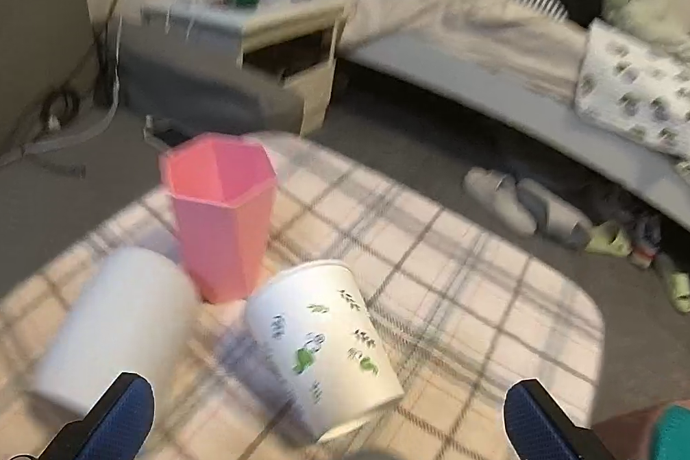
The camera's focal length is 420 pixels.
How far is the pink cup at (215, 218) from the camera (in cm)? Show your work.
Physical span ≈ 5.8 cm
Opposite edges: (175, 229), (274, 204)
Apparent span = √((274 − 175)² + (229 − 204)²) = 102 px
Depth = focal length × physical span ÷ apparent span = 420 × 5.8 ÷ 102 = 23.9 cm
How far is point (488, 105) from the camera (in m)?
1.124
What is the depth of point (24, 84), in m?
0.620
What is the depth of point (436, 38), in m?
1.104
